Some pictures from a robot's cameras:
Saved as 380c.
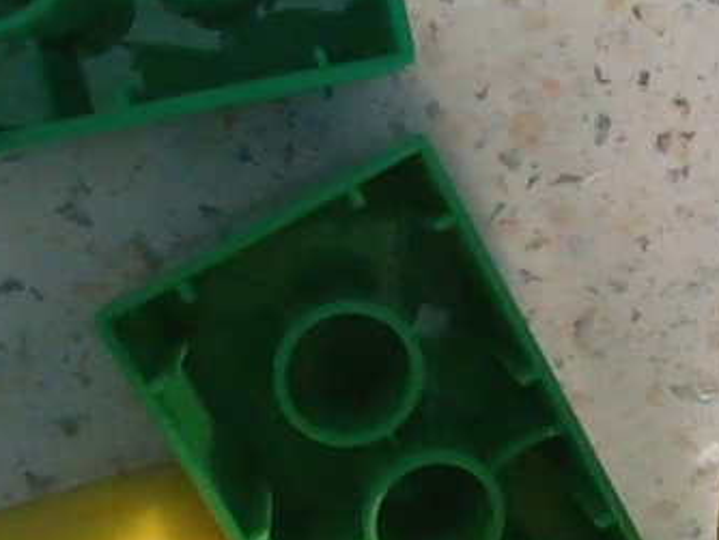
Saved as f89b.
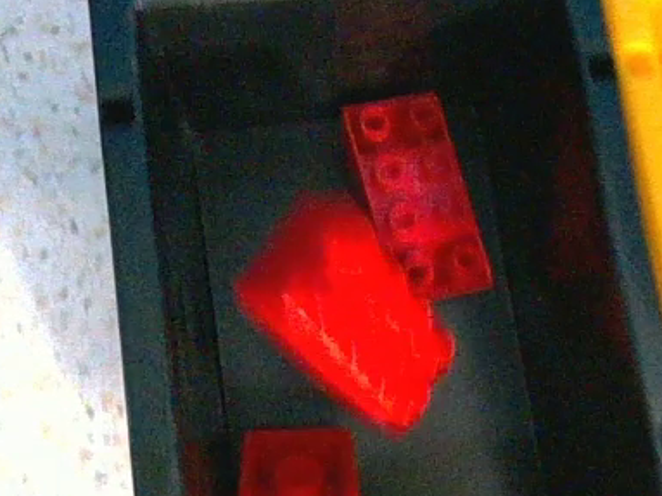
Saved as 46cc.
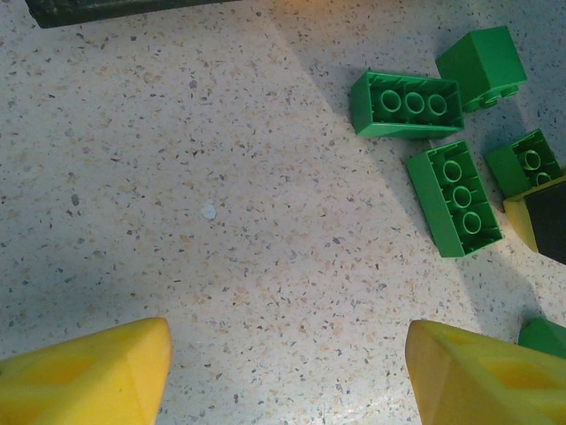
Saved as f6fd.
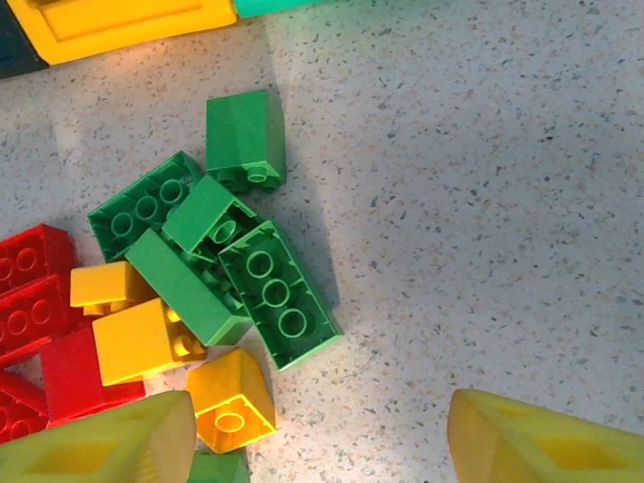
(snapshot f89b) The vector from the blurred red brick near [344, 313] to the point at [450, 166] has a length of 6 centimeters.
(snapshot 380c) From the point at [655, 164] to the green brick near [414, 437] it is 4 centimeters.
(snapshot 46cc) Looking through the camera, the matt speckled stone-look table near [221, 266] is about 18 centimeters away.
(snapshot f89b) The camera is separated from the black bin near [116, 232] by 15 centimeters.
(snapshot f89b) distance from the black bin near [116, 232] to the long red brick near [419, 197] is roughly 9 centimeters
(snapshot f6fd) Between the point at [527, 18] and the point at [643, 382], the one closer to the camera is the point at [643, 382].
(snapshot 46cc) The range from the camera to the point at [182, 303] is 17 centimeters.
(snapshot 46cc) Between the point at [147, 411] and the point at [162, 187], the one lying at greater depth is the point at [162, 187].
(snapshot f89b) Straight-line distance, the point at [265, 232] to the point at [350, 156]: 4 centimeters.
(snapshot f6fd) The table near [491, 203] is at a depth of 21 centimeters.
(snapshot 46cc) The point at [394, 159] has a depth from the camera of 22 centimeters.
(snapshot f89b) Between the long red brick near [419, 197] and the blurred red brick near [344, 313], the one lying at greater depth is the long red brick.
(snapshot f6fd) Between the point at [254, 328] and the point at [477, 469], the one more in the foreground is the point at [477, 469].
